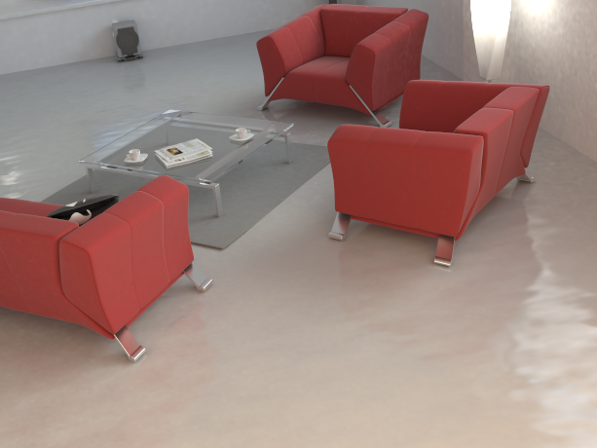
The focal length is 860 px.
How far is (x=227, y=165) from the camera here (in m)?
5.81

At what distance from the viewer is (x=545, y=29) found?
6337 millimetres

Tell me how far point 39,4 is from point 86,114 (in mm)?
2328

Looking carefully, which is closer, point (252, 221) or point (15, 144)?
point (252, 221)

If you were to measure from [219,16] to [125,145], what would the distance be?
404 centimetres

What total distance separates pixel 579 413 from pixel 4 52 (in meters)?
7.67

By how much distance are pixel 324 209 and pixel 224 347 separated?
161cm

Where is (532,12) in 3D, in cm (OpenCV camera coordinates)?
(171, -156, 647)

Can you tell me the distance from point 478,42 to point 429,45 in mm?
2035

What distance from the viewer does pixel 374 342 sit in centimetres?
436

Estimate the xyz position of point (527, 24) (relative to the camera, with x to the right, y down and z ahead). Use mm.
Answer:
(1702, -1487, 6571)

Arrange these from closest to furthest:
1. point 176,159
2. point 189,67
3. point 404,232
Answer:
point 404,232, point 176,159, point 189,67

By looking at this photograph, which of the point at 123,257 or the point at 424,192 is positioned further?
the point at 424,192

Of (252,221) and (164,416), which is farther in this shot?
(252,221)

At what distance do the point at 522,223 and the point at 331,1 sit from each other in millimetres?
5259

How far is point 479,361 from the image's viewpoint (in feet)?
13.6

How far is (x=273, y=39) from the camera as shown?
720 centimetres

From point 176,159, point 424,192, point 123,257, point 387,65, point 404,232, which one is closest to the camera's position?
point 123,257

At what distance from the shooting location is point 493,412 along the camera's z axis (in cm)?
383

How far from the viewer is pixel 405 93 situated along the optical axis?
5.81 metres

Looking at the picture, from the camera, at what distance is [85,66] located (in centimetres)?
944

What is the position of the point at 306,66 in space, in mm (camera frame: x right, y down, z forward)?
(63, -1328, 7306)

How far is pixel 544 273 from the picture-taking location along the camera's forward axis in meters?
4.82
